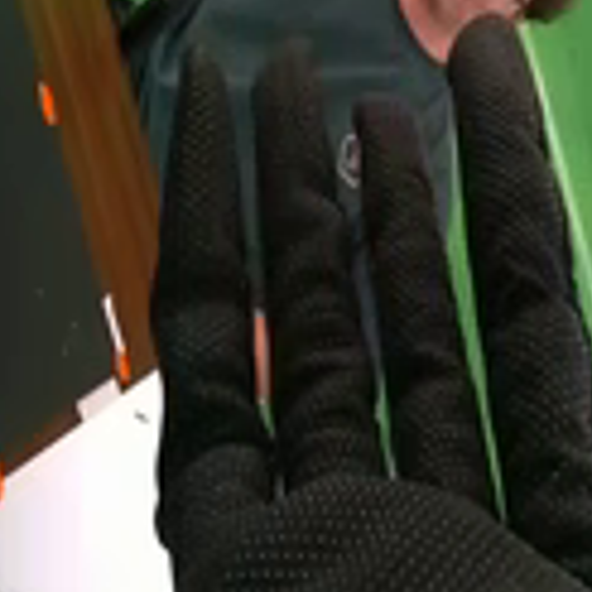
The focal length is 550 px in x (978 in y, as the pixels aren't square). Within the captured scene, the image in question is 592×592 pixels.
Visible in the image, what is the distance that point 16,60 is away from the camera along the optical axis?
0.384 m

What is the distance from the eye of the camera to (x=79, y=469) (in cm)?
33.8

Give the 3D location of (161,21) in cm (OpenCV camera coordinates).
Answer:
(-12.2, -14.4, 52.7)

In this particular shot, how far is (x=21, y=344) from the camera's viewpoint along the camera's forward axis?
12.73 inches

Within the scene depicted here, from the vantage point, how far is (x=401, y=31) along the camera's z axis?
0.881 m

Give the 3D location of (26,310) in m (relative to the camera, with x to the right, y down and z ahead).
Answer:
(-0.147, 0.004, 0.334)

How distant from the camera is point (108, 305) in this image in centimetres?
40.6

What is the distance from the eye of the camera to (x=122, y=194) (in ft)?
1.515

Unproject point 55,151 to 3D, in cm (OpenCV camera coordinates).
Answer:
(-15.8, -5.5, 39.5)

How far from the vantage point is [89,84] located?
0.460 m

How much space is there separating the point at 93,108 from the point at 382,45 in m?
0.536

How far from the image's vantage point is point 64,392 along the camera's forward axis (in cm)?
34.4

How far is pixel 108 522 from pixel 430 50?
2.326ft

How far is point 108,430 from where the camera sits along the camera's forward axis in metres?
0.371

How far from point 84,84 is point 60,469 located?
0.642 ft
